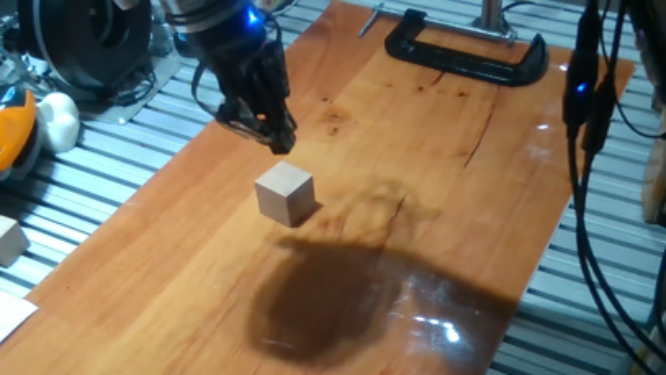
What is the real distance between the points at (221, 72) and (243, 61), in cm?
2.5
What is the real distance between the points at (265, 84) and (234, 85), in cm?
5.3
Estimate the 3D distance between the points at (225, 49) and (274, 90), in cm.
8.9
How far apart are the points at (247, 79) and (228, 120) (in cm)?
4.8
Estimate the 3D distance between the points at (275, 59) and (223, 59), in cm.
10.0
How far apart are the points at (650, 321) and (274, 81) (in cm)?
45.7
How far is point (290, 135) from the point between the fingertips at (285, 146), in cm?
1.5
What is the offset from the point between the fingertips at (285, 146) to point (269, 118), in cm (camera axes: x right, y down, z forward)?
-1.1, -2.0, -5.2
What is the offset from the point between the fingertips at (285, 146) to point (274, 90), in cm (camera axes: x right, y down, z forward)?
-0.6, -4.9, -5.2
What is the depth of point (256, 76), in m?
0.768
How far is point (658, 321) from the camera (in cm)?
71.1
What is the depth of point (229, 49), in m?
0.727
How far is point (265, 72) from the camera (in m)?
0.788
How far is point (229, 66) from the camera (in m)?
0.739
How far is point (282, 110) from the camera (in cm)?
82.7
